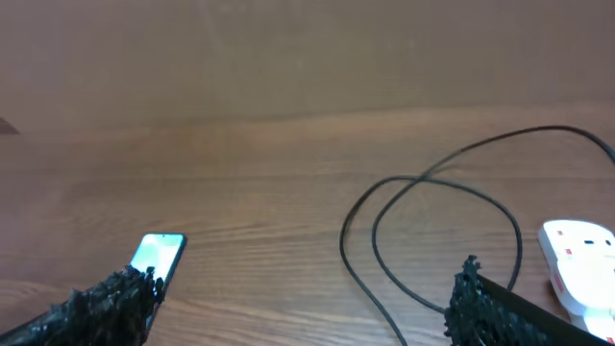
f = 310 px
[request] Which way should the end effector shift to line up with the phone located at (159, 253), left or right?
[reply] left
[request] How far away along the pointing direction is the phone located at (159, 253) from the gripper fingertips? Don't use digits.
[reply] twenty-nine centimetres
